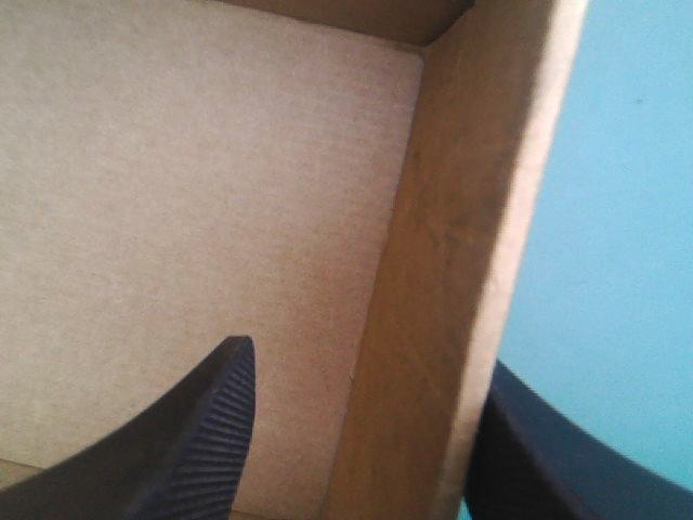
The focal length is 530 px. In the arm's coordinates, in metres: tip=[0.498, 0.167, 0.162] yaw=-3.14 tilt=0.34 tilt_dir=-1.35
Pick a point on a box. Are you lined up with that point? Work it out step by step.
Box: pixel (314, 189)
Going straight down, the gripper lands at: (363, 320)
Gap right in the image: about -0.019 m
Gap up in the image: about 0.046 m
Image right, in the arm's axes = (cos(yaw), sin(yaw)) = (cos(-3.14), sin(-3.14)) = (-1.000, -0.002)
Image up, in the arm's axes = (-sin(yaw), cos(yaw)) = (0.002, -1.000)
Move = gap right * image right + gap up * image up = -0.019 * (-1.000, -0.002) + 0.046 * (0.002, -1.000) = (0.019, -0.046) m
Target = tip + move = (0.498, 0.167) + (0.019, -0.046) = (0.517, 0.121) m
Length of the move = sqrt(0.019^2 + (-0.046)^2) = 0.050 m
Lined up (within 0.02 m)? 0.050 >= 0.02, so no
